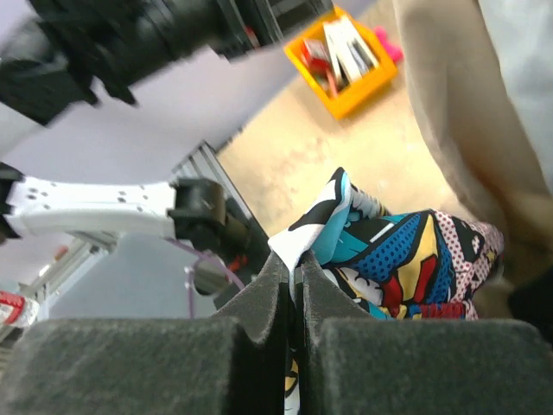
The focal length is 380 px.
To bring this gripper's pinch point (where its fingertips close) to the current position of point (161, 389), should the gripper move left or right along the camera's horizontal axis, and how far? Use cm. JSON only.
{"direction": "left", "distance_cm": 1.6}

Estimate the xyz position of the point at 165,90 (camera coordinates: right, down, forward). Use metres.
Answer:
(-0.208, -0.220, 0.718)

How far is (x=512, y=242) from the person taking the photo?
39.3 centimetres

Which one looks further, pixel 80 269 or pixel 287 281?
pixel 80 269

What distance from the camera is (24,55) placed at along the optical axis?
0.302m

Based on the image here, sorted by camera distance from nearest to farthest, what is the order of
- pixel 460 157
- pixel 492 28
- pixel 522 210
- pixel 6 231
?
pixel 492 28
pixel 460 157
pixel 522 210
pixel 6 231

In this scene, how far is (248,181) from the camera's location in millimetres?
690

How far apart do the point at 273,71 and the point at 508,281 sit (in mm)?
596

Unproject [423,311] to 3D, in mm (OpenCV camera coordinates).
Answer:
(71, 50, 177)

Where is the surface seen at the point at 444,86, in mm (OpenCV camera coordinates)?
(107, -77, 234)

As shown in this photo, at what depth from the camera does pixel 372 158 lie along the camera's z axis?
1.821 ft

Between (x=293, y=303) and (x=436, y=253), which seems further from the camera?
(x=436, y=253)

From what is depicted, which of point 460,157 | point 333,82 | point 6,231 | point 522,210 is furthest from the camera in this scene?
point 333,82

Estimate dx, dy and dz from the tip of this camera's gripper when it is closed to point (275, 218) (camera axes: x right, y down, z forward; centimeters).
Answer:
(-0.8, 0.0, 46.2)

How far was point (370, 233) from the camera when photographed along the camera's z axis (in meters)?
0.161

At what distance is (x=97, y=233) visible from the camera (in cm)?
80.1

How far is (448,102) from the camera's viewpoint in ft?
0.810

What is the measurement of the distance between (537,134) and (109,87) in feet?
1.086

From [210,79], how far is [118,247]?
39.9 cm

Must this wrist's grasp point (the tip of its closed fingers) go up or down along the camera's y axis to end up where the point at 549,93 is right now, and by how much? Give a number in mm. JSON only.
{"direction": "up", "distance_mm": 78}

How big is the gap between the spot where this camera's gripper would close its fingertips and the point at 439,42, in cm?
15.3

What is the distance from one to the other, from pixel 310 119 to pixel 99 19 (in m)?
0.428

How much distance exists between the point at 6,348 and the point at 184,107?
0.898 metres

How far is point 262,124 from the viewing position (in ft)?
2.445

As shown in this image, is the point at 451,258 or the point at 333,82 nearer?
the point at 451,258

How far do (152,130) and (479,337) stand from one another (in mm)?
788

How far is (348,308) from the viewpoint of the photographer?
0.084 metres
